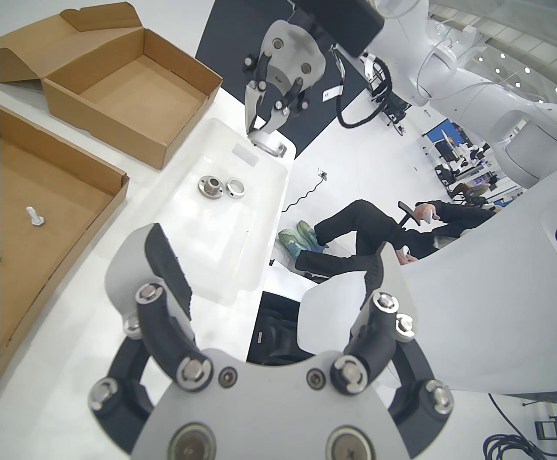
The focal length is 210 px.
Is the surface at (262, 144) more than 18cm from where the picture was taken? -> yes
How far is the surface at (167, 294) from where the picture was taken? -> 7.7cm
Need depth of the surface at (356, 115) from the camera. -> 375.3cm
